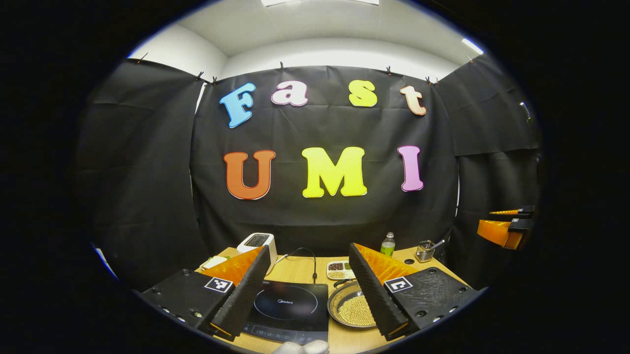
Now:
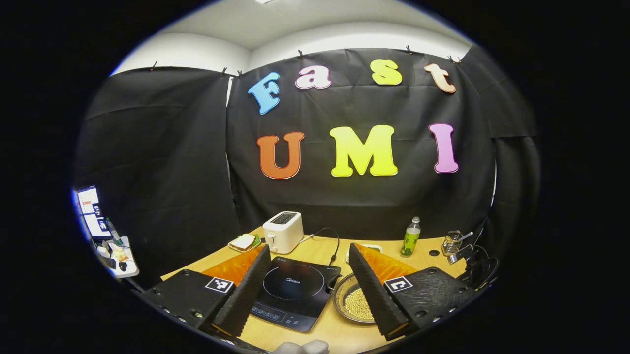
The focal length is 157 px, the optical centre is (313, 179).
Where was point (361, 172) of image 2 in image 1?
[332, 193]
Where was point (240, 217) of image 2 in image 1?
[206, 238]
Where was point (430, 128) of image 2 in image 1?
[398, 150]
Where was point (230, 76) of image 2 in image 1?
[204, 82]
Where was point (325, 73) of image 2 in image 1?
[303, 90]
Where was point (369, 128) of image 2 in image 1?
[341, 150]
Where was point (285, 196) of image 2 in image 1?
[254, 217]
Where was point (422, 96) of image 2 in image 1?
[394, 118]
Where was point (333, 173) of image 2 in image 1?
[305, 194]
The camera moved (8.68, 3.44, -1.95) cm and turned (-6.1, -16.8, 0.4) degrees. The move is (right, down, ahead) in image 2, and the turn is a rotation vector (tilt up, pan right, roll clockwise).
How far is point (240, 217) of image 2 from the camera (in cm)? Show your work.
In image 1: (206, 238)
Lens distortion: too large to triangulate
Depth by eye: about 101.8 cm
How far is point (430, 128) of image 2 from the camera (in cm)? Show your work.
In image 1: (398, 150)
Lens distortion: too large to triangulate
Depth by eye: about 64.0 cm
